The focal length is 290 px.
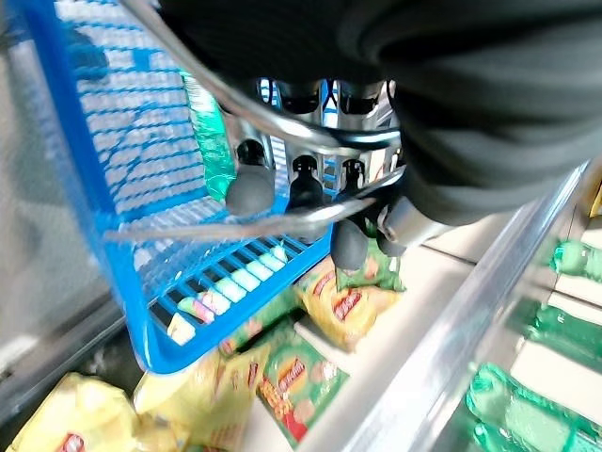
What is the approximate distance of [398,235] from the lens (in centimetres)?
9.8

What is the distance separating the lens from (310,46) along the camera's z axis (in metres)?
0.064

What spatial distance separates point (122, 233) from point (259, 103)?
133 millimetres

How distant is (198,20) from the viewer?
0.065m

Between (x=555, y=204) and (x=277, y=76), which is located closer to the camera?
(x=277, y=76)

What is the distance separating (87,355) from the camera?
1.255ft

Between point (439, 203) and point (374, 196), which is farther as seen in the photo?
point (374, 196)

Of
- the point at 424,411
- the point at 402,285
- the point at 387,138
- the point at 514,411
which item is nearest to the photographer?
the point at 387,138

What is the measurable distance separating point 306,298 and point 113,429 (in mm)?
328

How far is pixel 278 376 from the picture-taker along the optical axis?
0.525 meters

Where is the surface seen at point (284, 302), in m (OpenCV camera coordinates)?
(-0.045, 0.114, 0.555)

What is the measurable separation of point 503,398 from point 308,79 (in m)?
0.333

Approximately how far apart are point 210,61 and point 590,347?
1.697 ft

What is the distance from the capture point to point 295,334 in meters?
0.569

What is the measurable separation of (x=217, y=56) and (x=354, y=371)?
527 mm

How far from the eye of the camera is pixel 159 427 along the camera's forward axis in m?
0.394

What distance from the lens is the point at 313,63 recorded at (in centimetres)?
6.8

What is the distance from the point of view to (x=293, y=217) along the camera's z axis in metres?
0.097

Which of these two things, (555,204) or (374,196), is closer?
(374,196)

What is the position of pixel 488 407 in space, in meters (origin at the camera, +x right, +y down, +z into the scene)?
(0.174, 0.158, 0.282)

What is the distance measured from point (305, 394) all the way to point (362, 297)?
19.7 centimetres

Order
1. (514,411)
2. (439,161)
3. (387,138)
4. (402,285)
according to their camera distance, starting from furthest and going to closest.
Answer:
1. (402,285)
2. (514,411)
3. (387,138)
4. (439,161)

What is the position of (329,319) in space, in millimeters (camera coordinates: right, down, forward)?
(39, 140, 531)
